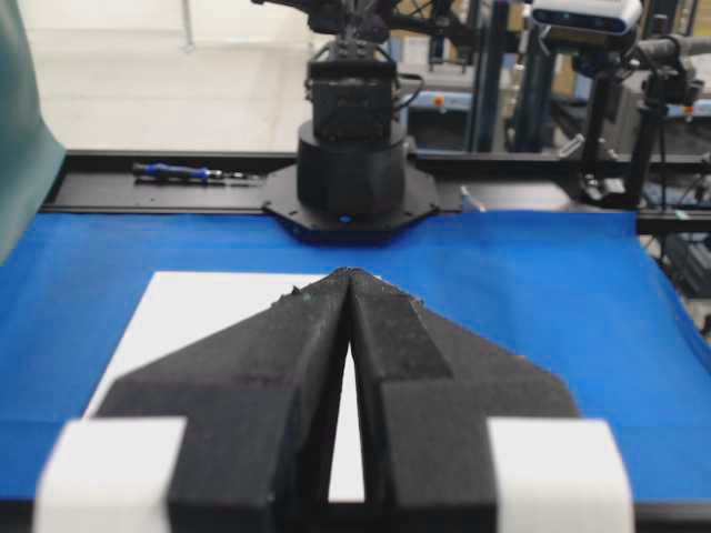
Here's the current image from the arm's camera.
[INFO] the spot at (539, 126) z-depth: 6 feet
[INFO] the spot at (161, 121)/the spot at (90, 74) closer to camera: the spot at (161, 121)
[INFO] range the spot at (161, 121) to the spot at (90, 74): 3 feet
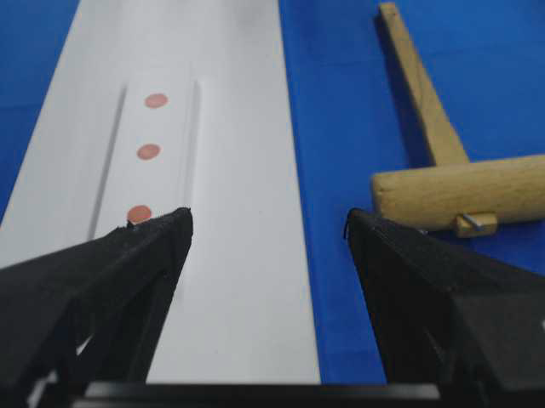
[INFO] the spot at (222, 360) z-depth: 1 foot
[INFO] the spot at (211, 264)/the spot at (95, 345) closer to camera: the spot at (95, 345)
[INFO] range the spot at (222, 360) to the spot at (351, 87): 1 foot
